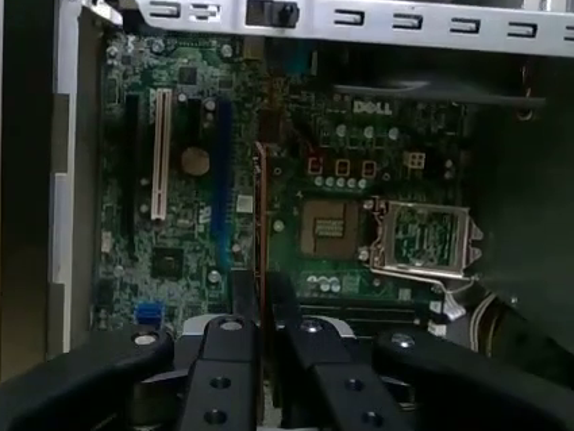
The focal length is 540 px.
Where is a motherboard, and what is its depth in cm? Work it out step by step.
Pixel: (242, 164)
Endpoints: (102, 179), (462, 189)
Size in the image = √((462 − 102)² + (189 − 179)²) = 360 px
Actual size ≈ 24.6 cm
Depth = focal length × actual size ÷ size in the image = 540 × 24.6 ÷ 360 = 36.9 cm
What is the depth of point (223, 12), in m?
0.198
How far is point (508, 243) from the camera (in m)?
0.313
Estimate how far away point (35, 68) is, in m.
0.201
